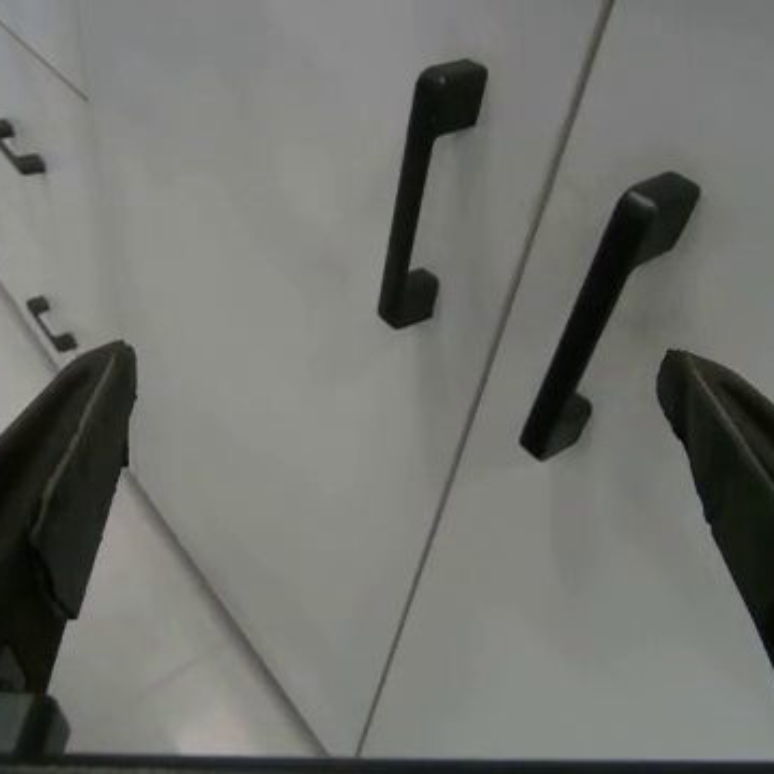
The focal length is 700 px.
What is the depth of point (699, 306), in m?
0.208
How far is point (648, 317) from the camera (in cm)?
22.3
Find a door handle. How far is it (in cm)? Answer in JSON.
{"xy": [650, 213], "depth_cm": 18.8}
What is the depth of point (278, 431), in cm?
47.0
